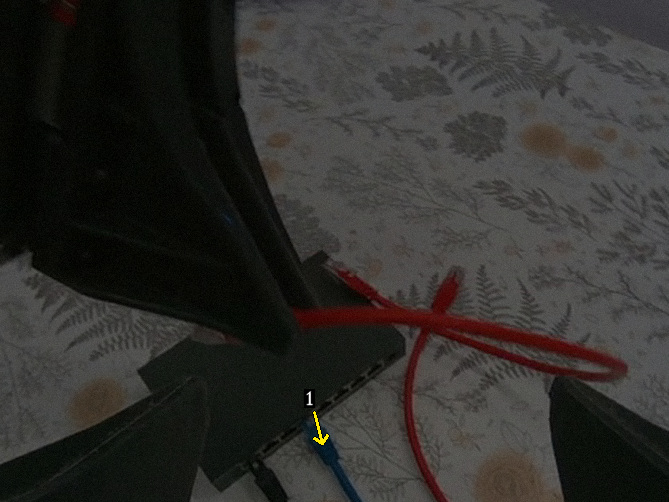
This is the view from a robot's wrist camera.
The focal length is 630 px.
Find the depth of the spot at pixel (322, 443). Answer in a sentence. Relative to the camera, the spot at pixel (322, 443) sits at a depth of 408 mm.
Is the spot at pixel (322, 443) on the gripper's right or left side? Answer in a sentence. Relative to the gripper, the spot at pixel (322, 443) is on the left.
